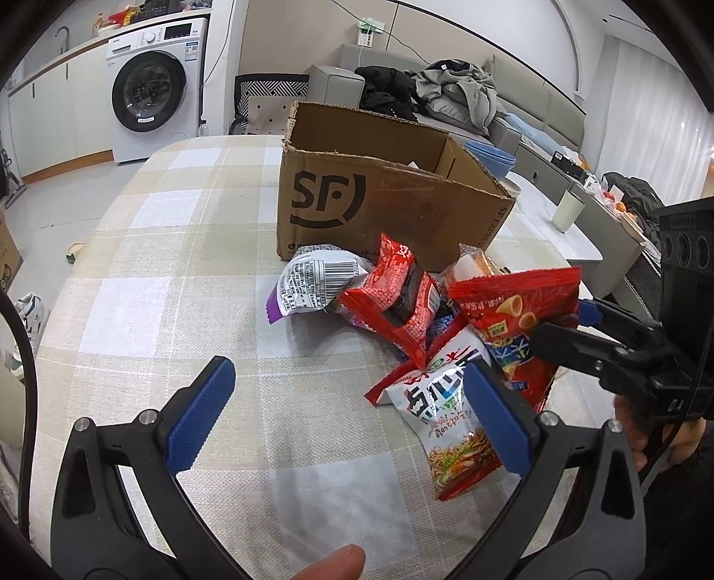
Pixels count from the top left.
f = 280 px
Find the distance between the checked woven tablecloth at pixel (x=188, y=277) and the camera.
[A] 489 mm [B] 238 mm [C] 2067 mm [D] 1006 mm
[B] 238 mm

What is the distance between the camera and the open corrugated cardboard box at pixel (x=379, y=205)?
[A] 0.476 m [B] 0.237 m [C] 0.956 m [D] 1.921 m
[B] 0.237 m

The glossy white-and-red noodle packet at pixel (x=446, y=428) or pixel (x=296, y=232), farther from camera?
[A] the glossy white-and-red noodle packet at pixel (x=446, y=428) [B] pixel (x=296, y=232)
[B] pixel (x=296, y=232)

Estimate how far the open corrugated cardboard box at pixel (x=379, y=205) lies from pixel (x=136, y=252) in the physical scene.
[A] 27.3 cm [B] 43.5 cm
[A] 27.3 cm

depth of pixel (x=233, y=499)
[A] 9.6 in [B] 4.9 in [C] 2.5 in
[B] 4.9 in

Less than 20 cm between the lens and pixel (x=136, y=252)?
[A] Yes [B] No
[B] No

